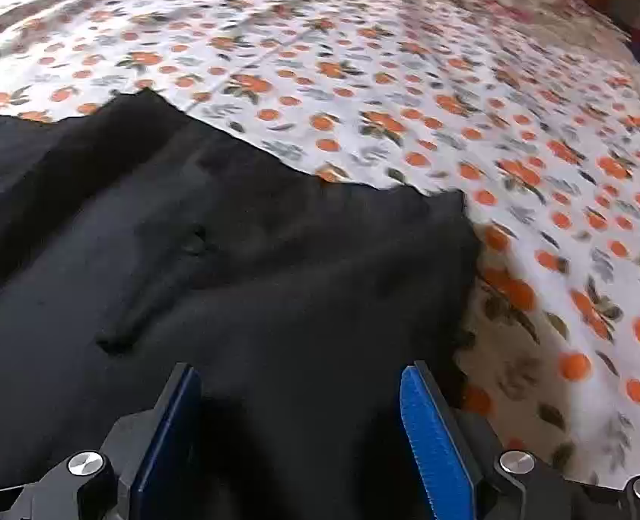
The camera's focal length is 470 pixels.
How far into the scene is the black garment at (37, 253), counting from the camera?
Approximately 214 millimetres.
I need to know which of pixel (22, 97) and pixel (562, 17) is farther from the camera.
Pixel (562, 17).
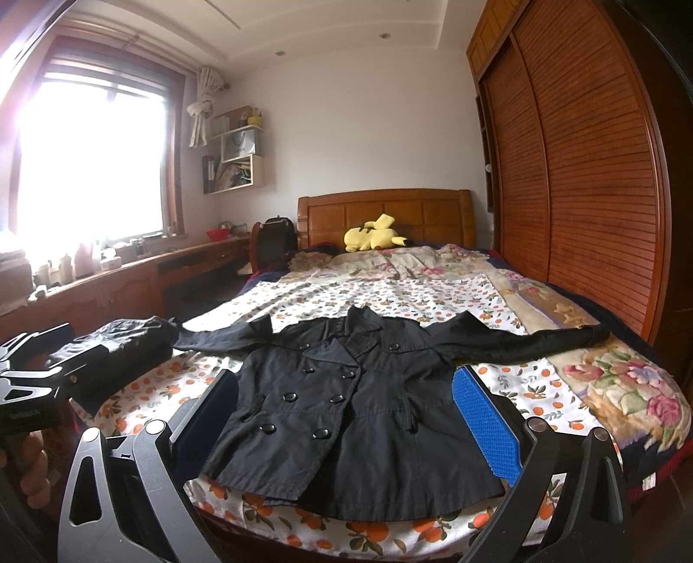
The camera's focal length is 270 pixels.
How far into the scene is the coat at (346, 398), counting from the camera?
Approximately 442 millimetres.
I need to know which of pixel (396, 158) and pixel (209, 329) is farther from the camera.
Pixel (396, 158).
